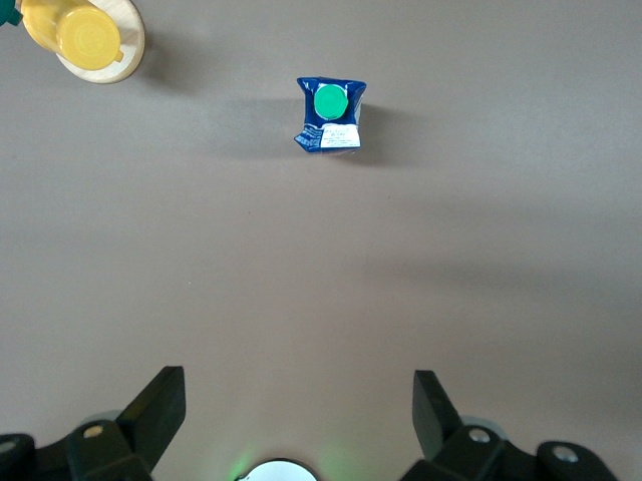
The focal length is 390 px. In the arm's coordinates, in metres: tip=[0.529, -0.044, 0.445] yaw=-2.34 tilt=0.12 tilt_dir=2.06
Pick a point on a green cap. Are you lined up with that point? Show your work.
Green cap: pixel (331, 99)
Where the gripper would land: (327, 227)
Gap right in the picture ~ 0.011 m
Gap up in the picture ~ 0.155 m
Picture right, in the arm's axes = (cos(yaw), sin(yaw)) = (cos(-2.34), sin(-2.34)) = (-0.696, -0.718)
Picture up, in the arm's axes = (-sin(yaw), cos(yaw)) = (0.718, -0.696)
Move = gap right * picture right + gap up * picture up = 0.011 * (-0.696, -0.718) + 0.155 * (0.718, -0.696) = (0.104, -0.116) m
New position = tip + move = (0.529, -0.044) + (0.104, -0.116) = (0.633, -0.160) m
Length of the move = sqrt(0.104**2 + (-0.116)**2) = 0.156 m
Lined up (within 0.02 m)? 0.156 >= 0.02, so no
